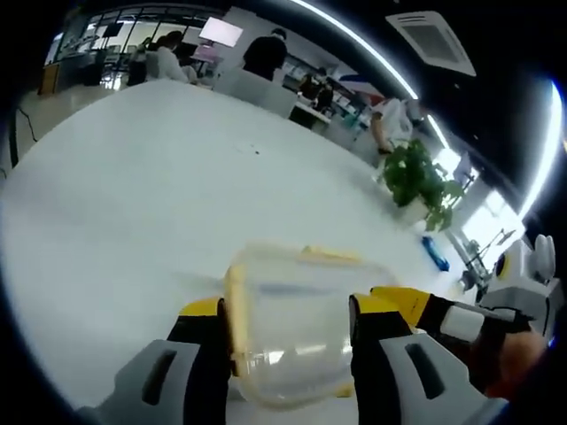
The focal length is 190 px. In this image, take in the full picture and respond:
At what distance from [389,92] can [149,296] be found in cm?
526.6

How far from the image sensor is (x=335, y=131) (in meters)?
2.422

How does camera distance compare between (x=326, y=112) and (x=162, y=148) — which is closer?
(x=162, y=148)

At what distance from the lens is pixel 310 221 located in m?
0.311

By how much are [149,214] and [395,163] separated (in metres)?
0.719

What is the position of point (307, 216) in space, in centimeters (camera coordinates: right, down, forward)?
(3.2, 0.6, 32.0)

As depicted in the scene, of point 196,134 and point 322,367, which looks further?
point 196,134

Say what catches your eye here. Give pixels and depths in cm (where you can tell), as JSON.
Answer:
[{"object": "potted plant", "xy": [421, 181], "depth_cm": 51.0}, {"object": "white table", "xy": [151, 203], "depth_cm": 17.5}, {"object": "clear plastic container", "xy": [289, 322]}, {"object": "yellow latch", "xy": [332, 258]}]

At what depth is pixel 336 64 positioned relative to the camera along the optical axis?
11.076 ft

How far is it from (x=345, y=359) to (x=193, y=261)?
18.5 cm

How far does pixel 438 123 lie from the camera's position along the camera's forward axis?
2.887 meters

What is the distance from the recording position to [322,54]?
318.3cm

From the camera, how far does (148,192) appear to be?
0.182 meters

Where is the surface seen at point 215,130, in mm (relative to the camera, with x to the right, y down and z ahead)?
(-177, -198, 396)

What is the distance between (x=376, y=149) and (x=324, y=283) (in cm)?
131.9

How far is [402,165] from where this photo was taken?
0.570 meters

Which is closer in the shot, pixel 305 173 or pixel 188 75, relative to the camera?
pixel 305 173

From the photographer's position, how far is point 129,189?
0.167 m
